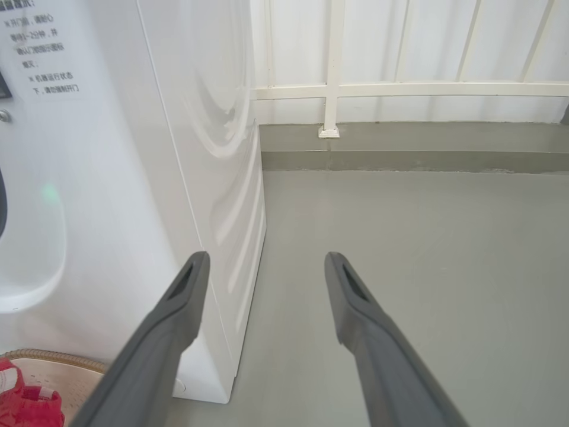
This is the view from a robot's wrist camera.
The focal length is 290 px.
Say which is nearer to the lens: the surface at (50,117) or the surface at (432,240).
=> the surface at (50,117)
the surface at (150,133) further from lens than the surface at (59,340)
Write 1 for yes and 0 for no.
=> 0
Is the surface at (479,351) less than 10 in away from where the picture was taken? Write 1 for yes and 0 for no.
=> 0
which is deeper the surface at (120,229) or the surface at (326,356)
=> the surface at (326,356)
